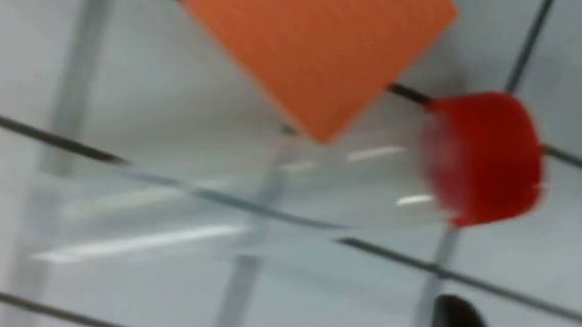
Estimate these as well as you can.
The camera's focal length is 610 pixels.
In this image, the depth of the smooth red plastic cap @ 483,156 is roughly 150 mm.
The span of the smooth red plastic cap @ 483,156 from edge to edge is 29 mm.
